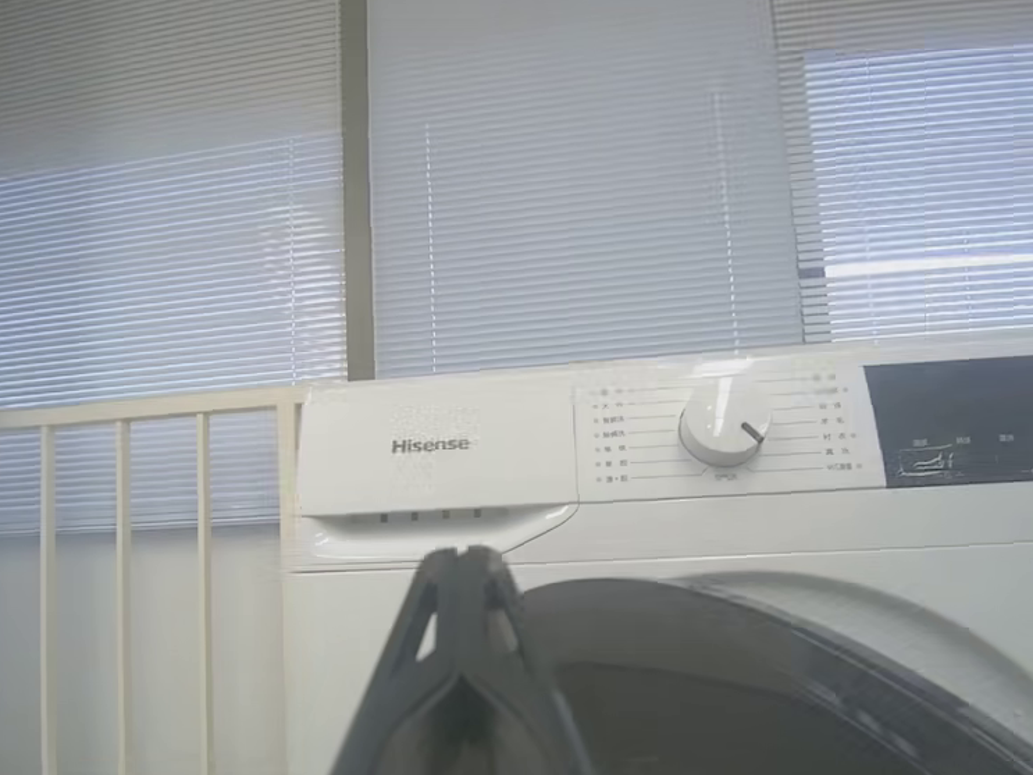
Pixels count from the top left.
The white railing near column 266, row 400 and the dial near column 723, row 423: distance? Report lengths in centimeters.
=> 92.9 cm
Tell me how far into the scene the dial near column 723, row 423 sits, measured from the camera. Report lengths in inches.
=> 16.4 in
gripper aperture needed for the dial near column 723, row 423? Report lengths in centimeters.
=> 4.9 cm
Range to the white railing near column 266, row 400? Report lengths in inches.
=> 46.9 in
